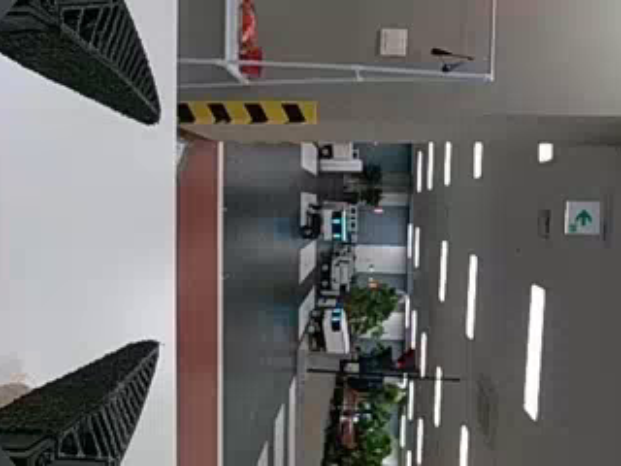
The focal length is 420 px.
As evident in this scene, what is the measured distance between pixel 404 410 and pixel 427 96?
11431mm

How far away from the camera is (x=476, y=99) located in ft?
6.275

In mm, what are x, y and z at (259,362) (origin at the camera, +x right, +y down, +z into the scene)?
(-534, 1353, 4431)

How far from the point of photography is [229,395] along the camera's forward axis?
3566mm

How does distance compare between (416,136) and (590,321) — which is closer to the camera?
(416,136)

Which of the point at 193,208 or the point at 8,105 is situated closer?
the point at 8,105

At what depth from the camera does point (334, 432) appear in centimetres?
1043.7

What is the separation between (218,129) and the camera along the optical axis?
7.798 ft

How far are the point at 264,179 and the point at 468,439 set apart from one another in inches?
189.93

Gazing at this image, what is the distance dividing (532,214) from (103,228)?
4354 mm

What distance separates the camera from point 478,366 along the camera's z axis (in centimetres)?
578.8

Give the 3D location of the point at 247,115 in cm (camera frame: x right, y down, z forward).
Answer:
(-31.2, -58.6, 210.6)

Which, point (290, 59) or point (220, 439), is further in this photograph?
point (220, 439)

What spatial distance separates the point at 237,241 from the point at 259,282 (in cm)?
84.9

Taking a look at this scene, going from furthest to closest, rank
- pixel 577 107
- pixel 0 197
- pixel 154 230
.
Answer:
pixel 577 107
pixel 154 230
pixel 0 197

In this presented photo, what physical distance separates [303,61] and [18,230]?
1897mm

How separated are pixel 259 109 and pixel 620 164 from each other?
7.622 ft

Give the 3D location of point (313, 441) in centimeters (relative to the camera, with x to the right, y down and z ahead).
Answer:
(6.2, 396.1, 796.1)

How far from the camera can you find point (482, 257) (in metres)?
5.757

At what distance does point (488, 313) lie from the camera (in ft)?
17.734

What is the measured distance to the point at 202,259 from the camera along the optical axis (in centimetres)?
299.4

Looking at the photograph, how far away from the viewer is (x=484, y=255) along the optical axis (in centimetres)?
569.0

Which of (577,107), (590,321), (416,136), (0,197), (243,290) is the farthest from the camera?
(243,290)
